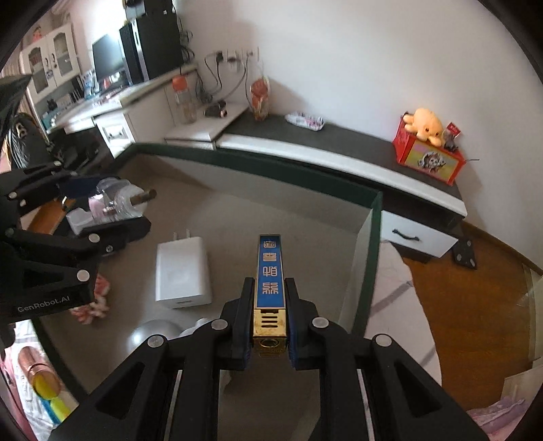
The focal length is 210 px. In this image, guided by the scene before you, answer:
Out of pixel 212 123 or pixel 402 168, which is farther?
pixel 212 123

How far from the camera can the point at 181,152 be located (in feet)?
0.620

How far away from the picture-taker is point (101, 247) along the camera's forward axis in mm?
91

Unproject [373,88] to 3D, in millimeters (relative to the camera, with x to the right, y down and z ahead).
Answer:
(482, -657, 694)

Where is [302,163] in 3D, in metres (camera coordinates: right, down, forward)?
(0.134, -0.262, 0.759)

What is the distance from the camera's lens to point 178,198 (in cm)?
21.4

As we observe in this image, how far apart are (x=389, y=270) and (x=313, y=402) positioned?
12.7 cm

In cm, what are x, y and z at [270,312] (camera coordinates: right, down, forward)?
(0.2, 3.5, 8.7)

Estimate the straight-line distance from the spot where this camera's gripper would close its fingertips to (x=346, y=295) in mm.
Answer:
64

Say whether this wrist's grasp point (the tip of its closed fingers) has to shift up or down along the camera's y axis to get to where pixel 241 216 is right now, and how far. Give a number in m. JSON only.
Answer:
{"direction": "up", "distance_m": 0.051}

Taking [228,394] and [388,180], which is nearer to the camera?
[228,394]

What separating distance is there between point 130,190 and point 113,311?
11.0 cm

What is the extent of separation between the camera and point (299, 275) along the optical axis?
163 mm

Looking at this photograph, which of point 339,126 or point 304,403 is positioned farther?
point 339,126

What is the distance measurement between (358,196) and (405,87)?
0.954 metres

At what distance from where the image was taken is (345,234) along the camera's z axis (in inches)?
7.11

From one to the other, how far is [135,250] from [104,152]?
203.2 cm

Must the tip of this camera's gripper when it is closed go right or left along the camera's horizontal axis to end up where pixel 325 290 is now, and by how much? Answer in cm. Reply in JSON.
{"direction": "right", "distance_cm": 4.4}

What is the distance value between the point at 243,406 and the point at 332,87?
1.091 meters

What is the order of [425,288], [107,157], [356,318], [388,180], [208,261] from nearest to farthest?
1. [356,318]
2. [208,261]
3. [388,180]
4. [425,288]
5. [107,157]

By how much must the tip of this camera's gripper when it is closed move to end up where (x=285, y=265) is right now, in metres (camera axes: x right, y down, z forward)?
(0.013, -0.010, 0.040)

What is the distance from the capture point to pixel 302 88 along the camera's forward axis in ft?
2.734

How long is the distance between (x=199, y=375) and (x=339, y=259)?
146mm

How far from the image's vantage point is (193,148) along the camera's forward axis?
7.11 inches

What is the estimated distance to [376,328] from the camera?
0.134 meters

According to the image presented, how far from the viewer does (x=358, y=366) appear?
0.063 m

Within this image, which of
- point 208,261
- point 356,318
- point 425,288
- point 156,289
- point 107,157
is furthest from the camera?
point 107,157
